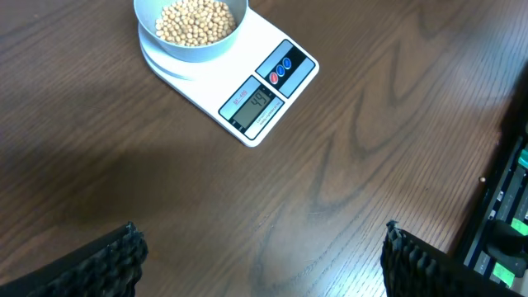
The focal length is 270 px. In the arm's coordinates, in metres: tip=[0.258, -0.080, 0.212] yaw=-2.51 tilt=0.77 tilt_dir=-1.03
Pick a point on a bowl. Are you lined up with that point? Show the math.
Bowl: at (182, 50)
Spot straight below the gripper: (246, 237)
Offset right in the image ≈ -0.074 m
Offset up in the image ≈ 0.185 m
Image right, in the arm's axes = (cos(yaw), sin(yaw)) = (cos(-2.51), sin(-2.51)) = (-0.807, -0.590)
Image up, in the arm's axes = (-sin(yaw), cos(yaw)) = (0.590, -0.807)
Move = offset right × image right + offset up × image up = -0.074 × (-0.807, -0.590) + 0.185 × (0.590, -0.807) = (0.169, -0.106) m
New position = tip + move = (0.258, -0.080) + (0.169, -0.106) = (0.427, -0.186) m
Distance to move = √(0.169² + (-0.106)²) = 0.199 m
Lined up (within 0.02 m)? 0.199 ≥ 0.02, so no
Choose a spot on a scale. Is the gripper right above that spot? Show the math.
Scale: at (244, 86)
Spot straight below the gripper: (246, 237)
Offset right in the image ≈ -0.009 m
Offset up in the image ≈ 0.180 m
Image right, in the arm's axes = (cos(yaw), sin(yaw)) = (cos(-2.51), sin(-2.51)) = (-0.807, -0.590)
Image up, in the arm's axes = (-sin(yaw), cos(yaw)) = (0.590, -0.807)
Move = offset right × image right + offset up × image up = -0.009 × (-0.807, -0.590) + 0.180 × (0.590, -0.807) = (0.113, -0.140) m
New position = tip + move = (0.258, -0.080) + (0.113, -0.140) = (0.371, -0.220) m
Distance to move = √(0.113² + (-0.140)²) = 0.180 m
Lined up (within 0.02 m)? 0.180 ≥ 0.02, so no
